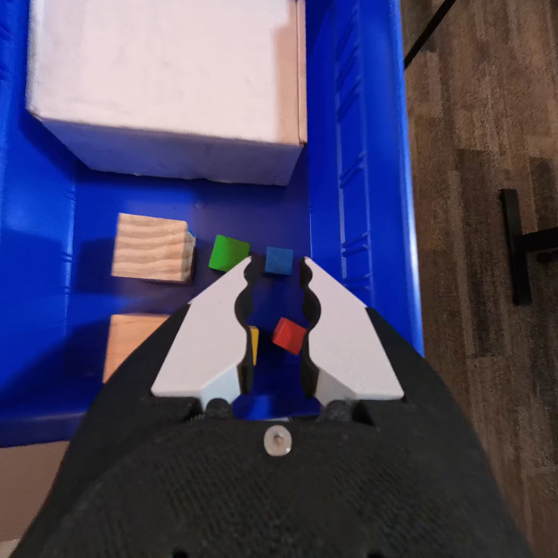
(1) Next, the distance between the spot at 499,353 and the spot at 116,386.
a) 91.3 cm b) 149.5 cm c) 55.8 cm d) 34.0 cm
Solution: b) 149.5 cm
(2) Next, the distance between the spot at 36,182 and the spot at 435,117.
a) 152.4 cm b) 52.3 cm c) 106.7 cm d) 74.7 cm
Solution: a) 152.4 cm
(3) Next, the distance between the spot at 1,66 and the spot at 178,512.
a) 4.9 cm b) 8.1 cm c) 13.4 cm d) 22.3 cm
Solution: d) 22.3 cm
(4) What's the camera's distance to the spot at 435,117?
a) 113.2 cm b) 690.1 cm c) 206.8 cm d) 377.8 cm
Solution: a) 113.2 cm
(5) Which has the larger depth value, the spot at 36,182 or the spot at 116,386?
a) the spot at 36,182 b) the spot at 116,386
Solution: a) the spot at 36,182
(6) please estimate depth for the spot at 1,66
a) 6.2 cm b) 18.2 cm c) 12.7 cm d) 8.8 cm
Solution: c) 12.7 cm
